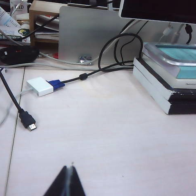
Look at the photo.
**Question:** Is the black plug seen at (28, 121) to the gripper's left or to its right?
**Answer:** left

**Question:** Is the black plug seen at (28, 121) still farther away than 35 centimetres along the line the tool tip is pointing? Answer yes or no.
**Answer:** no

